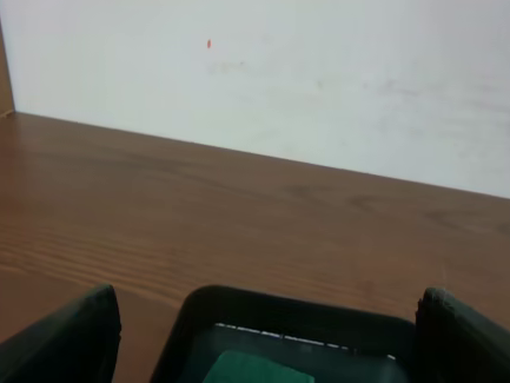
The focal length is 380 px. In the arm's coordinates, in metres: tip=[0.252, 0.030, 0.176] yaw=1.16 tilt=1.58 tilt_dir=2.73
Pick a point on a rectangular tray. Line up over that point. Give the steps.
Rectangular tray: at (290, 310)
Where the gripper would land: below the picture
Error right in the picture ~ 0.037 m
Error up in the picture ~ 0.155 m
Picture right, in the arm's axes = (cos(yaw), sin(yaw)) = (cos(1.16), sin(1.16)) = (0.399, 0.917)
Picture up, in the arm's axes = (-sin(yaw), cos(yaw)) = (-0.917, 0.399)
Move = error right * picture right + error up * picture up = 0.037 * (0.399, 0.917) + 0.155 * (-0.917, 0.399) = (-0.127, 0.096) m
Target = tip + move = (0.252, 0.030) + (-0.127, 0.096) = (0.125, 0.126) m
Distance to move = sqrt((-0.127)**2 + 0.096**2) = 0.159 m
Lined up before moving (within 0.02 m)? 0.159 >= 0.02, so no
